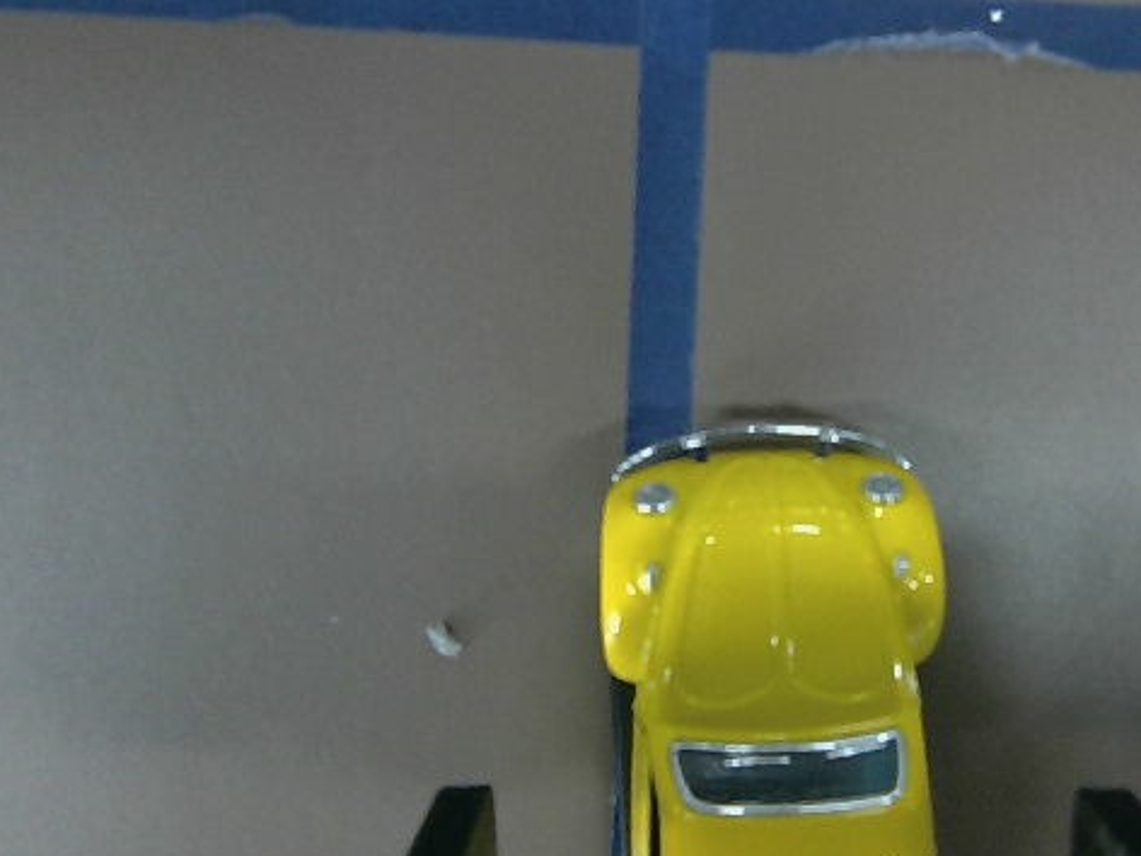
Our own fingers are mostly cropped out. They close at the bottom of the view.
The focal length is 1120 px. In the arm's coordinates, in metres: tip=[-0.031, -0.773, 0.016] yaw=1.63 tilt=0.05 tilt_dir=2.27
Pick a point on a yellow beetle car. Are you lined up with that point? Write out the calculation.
Yellow beetle car: at (769, 550)
Spot straight below the gripper: (780, 829)
Error right in the picture: about -0.003 m
Error up in the picture: about 0.042 m
Picture right, in the arm's axes = (cos(yaw), sin(yaw)) = (cos(1.63), sin(1.63)) = (-0.059, 0.998)
Picture up, in the arm's axes = (-sin(yaw), cos(yaw)) = (-0.998, -0.059)
Move = error right * picture right + error up * picture up = -0.003 * (-0.059, 0.998) + 0.042 * (-0.998, -0.059) = (-0.042, -0.005) m
Target = tip + move = (-0.031, -0.773) + (-0.042, -0.005) = (-0.073, -0.778) m
Length of the move = sqrt((-0.042)^2 + (-0.005)^2) = 0.042 m
Lined up (within 0.02 m)? 0.042 >= 0.02, so no
